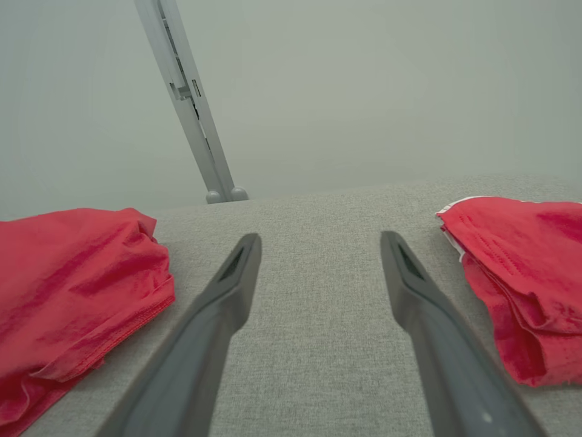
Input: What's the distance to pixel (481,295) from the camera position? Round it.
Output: 18 centimeters
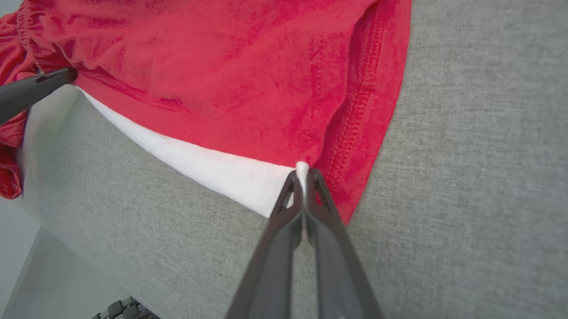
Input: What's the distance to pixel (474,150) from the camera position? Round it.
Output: 8 centimeters
